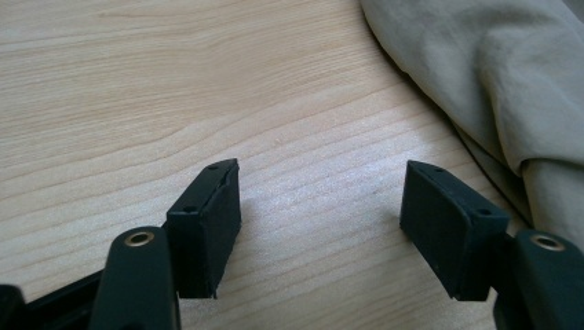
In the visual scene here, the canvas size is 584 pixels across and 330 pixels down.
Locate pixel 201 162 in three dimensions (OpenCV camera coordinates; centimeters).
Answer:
(-3.6, -0.1, 11.9)

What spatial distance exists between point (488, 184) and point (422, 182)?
52mm

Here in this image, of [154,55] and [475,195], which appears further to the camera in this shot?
[154,55]

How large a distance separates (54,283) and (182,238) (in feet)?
0.212

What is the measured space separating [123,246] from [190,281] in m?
0.017

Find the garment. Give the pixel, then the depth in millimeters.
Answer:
[495, 83], 104 millimeters

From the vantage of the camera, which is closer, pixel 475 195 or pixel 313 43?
pixel 475 195

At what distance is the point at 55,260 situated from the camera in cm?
10.0

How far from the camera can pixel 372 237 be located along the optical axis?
0.105 metres

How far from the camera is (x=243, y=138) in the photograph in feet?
0.411

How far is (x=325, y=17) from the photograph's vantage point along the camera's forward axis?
0.547ft

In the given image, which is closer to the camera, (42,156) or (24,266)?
(24,266)

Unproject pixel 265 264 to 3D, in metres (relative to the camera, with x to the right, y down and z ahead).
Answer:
(-0.009, 0.034, 0.100)

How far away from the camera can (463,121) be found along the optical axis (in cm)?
11.9

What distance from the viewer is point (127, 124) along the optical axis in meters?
0.129

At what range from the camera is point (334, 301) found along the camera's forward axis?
0.094m

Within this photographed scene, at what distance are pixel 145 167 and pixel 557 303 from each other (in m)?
0.125

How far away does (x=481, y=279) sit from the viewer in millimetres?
67
